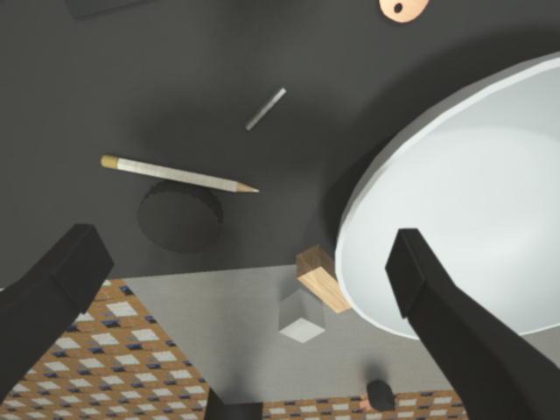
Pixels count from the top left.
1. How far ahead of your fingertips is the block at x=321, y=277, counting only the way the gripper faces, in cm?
Approx. 7.3 cm.
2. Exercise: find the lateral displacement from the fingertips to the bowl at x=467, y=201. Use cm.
13.3 cm right.
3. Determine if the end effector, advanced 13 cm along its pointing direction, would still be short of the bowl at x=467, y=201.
No.
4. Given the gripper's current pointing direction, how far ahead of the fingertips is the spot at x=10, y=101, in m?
Approx. 0.098 m.
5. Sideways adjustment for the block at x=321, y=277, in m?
0.039 m right.
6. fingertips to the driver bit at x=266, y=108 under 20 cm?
Yes.
